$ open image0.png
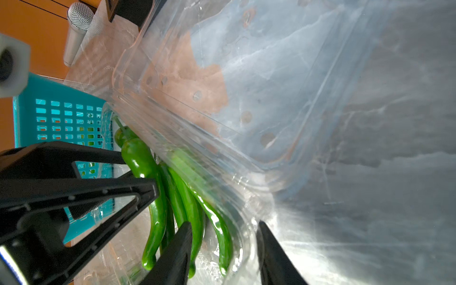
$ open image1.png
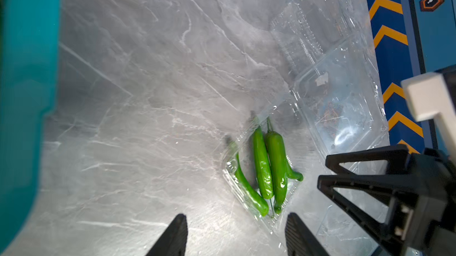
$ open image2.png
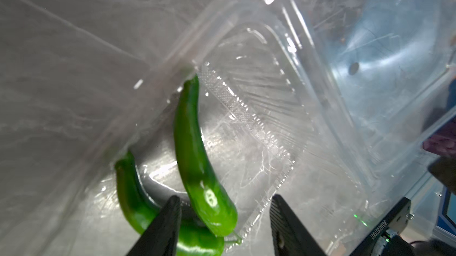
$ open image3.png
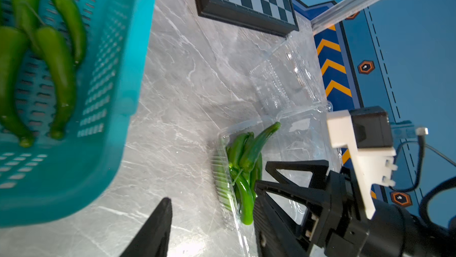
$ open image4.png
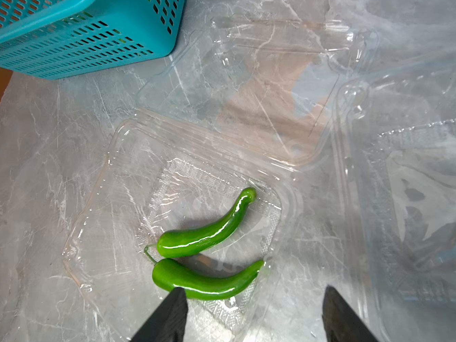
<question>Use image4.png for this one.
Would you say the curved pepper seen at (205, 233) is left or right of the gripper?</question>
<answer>left</answer>
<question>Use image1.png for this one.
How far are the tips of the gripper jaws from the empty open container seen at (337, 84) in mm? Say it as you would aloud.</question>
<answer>three hundred eighty-eight millimetres</answer>
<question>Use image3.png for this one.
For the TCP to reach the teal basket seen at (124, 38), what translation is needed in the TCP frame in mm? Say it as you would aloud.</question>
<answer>seventy-three millimetres to the left, seventy-four millimetres up and eighty-four millimetres forward</answer>
